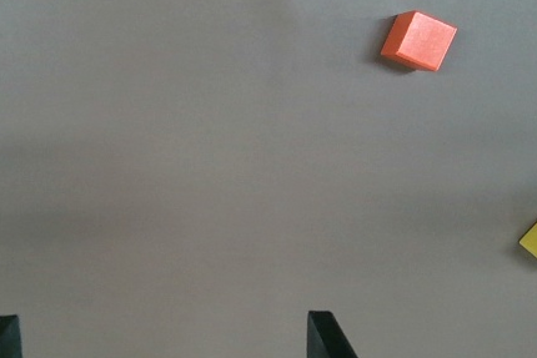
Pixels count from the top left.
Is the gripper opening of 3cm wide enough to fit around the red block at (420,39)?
No.
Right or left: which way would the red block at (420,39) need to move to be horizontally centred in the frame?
left
